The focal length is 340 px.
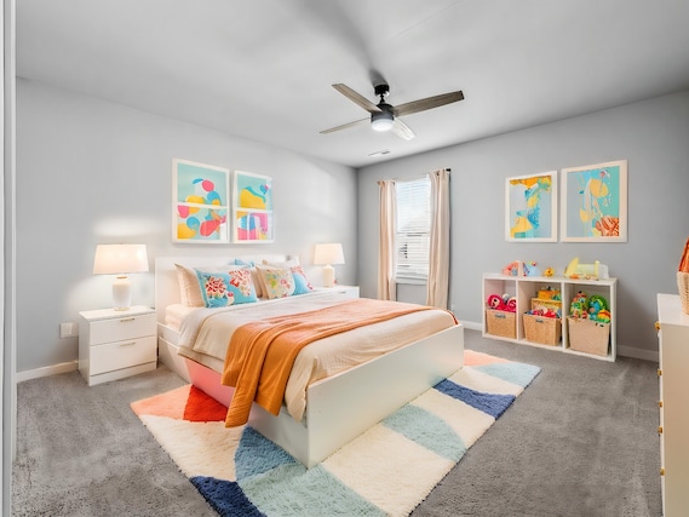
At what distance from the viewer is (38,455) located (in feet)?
5.70

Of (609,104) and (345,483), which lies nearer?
(345,483)

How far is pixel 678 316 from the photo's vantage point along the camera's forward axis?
1.43 m

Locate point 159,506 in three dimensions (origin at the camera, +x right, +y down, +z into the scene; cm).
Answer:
(-80, 107, 143)

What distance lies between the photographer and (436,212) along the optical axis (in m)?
4.80

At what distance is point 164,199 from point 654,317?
494cm

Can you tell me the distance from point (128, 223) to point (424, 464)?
3.22 metres

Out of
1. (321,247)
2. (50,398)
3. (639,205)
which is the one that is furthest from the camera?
(321,247)

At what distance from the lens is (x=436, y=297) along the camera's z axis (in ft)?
15.8

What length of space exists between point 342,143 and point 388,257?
1.91 metres

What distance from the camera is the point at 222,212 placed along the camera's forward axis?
3893mm

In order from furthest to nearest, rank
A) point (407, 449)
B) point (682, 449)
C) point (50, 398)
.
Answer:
1. point (50, 398)
2. point (407, 449)
3. point (682, 449)

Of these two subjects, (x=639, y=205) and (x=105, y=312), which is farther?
(x=639, y=205)

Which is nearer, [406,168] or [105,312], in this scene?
[105,312]

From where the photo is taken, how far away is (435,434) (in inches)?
78.7

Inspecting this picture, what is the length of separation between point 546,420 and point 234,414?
193 cm

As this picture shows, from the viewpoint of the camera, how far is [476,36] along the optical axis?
2282 mm

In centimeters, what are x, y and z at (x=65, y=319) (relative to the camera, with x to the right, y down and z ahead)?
(-244, 53, 288)

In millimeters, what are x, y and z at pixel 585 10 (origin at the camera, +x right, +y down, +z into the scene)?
(1432, -1479, 2069)

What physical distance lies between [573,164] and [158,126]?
4.41 metres

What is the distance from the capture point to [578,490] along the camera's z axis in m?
1.59

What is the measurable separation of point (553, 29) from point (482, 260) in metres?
2.74

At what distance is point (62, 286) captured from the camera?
2859 millimetres
